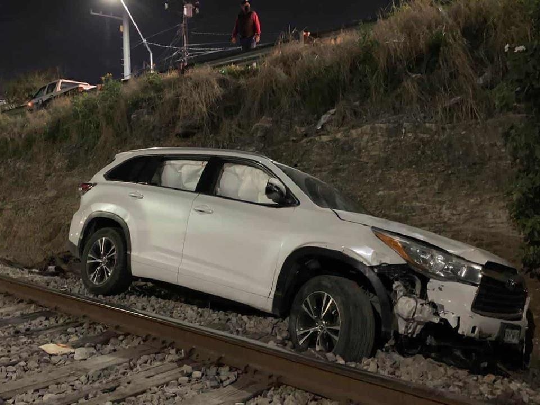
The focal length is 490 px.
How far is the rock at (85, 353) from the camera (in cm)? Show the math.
Endpoints: (73, 354), (95, 353)
Real size ≈ 17.8 cm
Apparent size = √((95 − 73)² + (354 − 353)²) = 22 px
Distance = focal length × real size / apparent size = 490 × 17.8 / 22 = 396.5 cm
